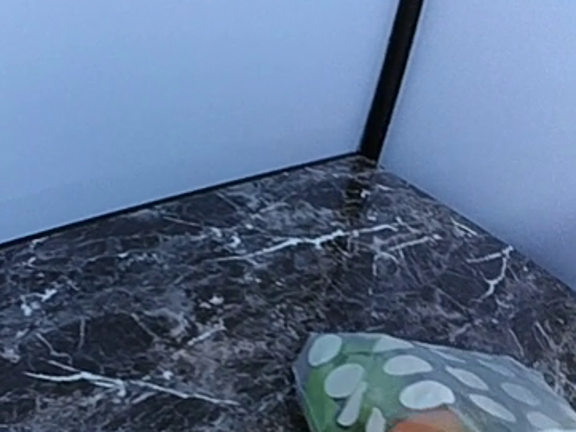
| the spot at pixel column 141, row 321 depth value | 46.3 centimeters |
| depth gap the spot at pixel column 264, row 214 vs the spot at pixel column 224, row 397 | 25.7 centimeters |
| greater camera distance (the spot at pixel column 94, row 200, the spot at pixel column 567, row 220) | the spot at pixel column 567, row 220 |
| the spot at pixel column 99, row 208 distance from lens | 61.8 centimeters |
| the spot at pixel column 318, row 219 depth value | 68.8 centimeters |
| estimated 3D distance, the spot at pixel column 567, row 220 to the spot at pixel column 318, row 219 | 39.8 centimeters |
